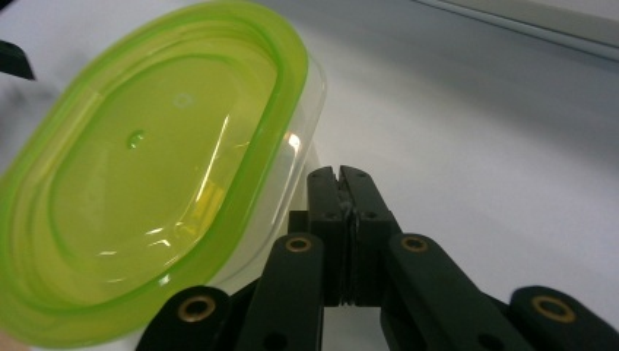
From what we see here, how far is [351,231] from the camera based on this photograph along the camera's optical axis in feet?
0.265

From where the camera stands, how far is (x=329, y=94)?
0.511ft

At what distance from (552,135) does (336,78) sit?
9.4 centimetres

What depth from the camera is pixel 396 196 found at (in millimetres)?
124

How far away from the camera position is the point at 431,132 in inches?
5.14

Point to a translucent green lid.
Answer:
(152, 176)

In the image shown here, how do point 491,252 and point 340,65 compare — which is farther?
point 340,65

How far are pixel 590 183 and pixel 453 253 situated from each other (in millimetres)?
50

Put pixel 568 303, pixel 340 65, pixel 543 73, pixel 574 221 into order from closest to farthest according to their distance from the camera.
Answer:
pixel 568 303 → pixel 574 221 → pixel 543 73 → pixel 340 65

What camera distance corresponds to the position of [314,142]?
0.468 feet

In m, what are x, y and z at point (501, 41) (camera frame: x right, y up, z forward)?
(0.084, 0.058, 0.138)

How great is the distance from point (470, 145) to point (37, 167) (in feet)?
0.793

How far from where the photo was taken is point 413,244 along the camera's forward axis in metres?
0.073

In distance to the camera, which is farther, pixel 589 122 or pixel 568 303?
pixel 589 122

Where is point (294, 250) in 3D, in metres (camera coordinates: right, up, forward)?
(-0.003, -0.017, 0.070)

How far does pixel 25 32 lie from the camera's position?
30.5 centimetres

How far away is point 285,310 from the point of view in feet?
0.174

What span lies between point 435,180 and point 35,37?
0.371m
